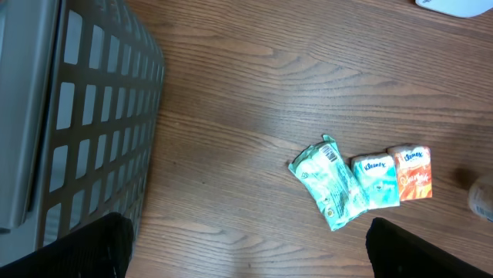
If the grey lattice basket seen at x=105, y=73 stays put, does the teal foil packet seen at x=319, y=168 need a nudge closer to the camera or farther from the camera to meet it? closer
In the displayed image, does the teal foil packet lie down or up relative to the grey lattice basket seen at x=105, y=73? down
I'm trying to figure out the layout here. Is the grey lattice basket seen at x=105, y=73 on the left or the right of the teal foil packet in the photo? left
Is the teal foil packet narrow enough for a 88 millimeters grip? yes
